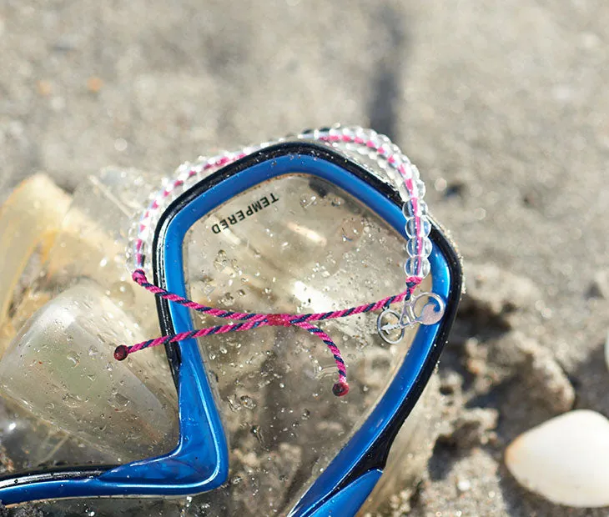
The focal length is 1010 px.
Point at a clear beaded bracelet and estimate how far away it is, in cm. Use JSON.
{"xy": [252, 321], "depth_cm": 22.2}
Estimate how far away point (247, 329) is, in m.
0.23
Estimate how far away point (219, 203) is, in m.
0.23
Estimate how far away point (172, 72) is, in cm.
33.9
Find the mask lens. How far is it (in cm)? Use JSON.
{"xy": [280, 361], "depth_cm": 23.0}
